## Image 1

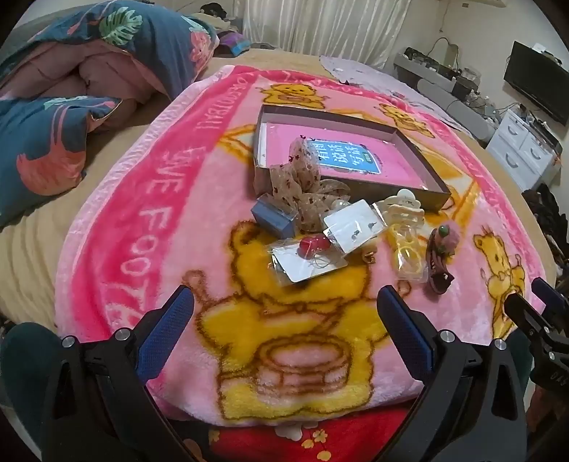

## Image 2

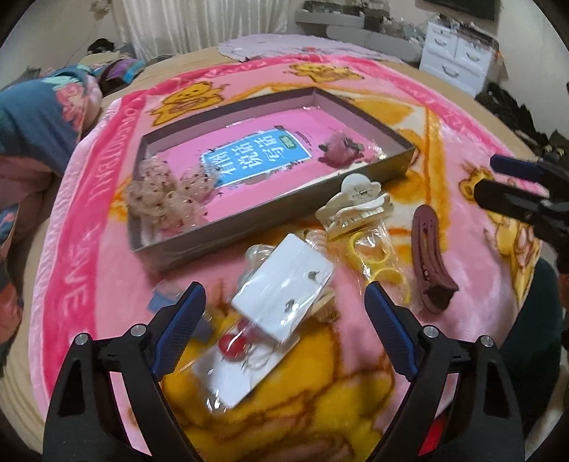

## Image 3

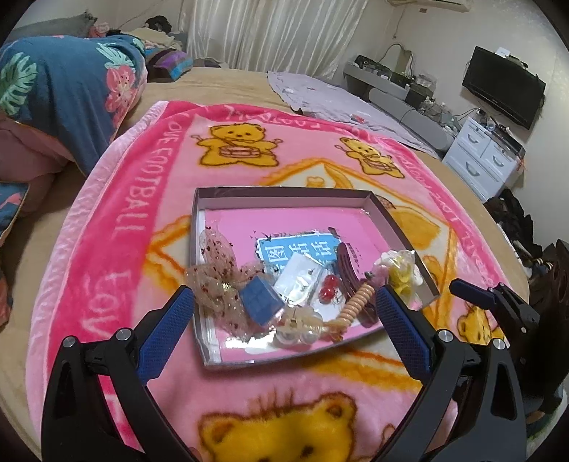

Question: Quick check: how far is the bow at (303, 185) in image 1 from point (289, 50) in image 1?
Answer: From the bow at (303, 185) in image 1 to point (289, 50) in image 1 it is 276.2 centimeters.

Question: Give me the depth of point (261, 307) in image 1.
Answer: The depth at point (261, 307) in image 1 is 18.0 centimeters.

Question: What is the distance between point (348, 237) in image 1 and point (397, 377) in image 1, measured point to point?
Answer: The actual distance between point (348, 237) in image 1 and point (397, 377) in image 1 is close to 14.8 centimeters.

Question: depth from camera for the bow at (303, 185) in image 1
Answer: The distance between the camera and the bow at (303, 185) in image 1 comes out to 22.9 centimeters.

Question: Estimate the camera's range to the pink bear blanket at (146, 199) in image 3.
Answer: From the lens, the pink bear blanket at (146, 199) in image 3 is about 29.8 centimeters away.

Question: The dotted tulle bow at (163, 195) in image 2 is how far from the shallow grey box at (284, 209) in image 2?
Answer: The estimated distance from the dotted tulle bow at (163, 195) in image 2 to the shallow grey box at (284, 209) in image 2 is 12.2 centimeters.

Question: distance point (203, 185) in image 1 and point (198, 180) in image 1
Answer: Taking depth into account, point (203, 185) in image 1 and point (198, 180) in image 1 are 1.3 centimeters apart.

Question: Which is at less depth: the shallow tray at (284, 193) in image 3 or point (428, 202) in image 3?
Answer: Of the shallow tray at (284, 193) in image 3 and point (428, 202) in image 3, the shallower in depth is the shallow tray at (284, 193) in image 3.

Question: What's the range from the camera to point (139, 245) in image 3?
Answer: Point (139, 245) in image 3 appears at a camera distance of 24.6 centimeters.

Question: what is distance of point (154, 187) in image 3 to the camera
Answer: Looking through the camera, point (154, 187) in image 3 is about 31.9 centimeters away.

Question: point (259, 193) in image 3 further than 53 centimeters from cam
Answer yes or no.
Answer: no

